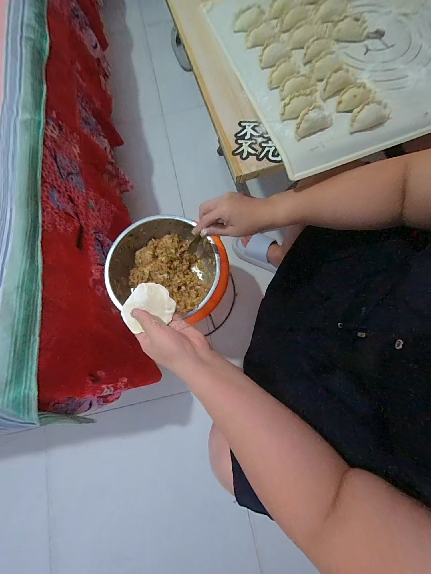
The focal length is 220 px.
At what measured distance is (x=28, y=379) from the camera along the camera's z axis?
0.325 meters

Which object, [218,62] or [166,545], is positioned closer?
[218,62]

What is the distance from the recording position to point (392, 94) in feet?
1.089

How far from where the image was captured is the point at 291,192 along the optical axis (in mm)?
343

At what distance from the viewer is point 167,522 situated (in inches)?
28.61

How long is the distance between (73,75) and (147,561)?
57.09 inches

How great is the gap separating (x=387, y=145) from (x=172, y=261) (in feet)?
1.376

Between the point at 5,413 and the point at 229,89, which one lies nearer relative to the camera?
the point at 5,413

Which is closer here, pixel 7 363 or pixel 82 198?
pixel 7 363

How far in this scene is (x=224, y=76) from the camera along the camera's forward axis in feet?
1.173

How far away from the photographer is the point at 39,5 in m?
0.544

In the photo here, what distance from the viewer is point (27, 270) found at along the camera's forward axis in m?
0.362

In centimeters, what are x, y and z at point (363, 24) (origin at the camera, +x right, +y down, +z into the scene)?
(24.2, -42.9, 35.8)

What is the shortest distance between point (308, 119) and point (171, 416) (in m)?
0.846

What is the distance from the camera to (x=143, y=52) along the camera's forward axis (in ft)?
3.697

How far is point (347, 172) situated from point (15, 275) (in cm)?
53.8

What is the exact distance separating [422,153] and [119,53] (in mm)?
1434

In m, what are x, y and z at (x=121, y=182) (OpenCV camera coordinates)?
(-0.332, -0.372, 0.780)

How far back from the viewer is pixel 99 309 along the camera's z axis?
53.2cm

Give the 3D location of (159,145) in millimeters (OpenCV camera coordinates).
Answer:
(-275, -702, 1089)

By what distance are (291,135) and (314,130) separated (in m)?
0.032

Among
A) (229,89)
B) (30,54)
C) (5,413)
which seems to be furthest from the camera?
(30,54)

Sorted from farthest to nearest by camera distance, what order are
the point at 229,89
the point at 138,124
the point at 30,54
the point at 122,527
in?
the point at 138,124 > the point at 122,527 > the point at 30,54 > the point at 229,89
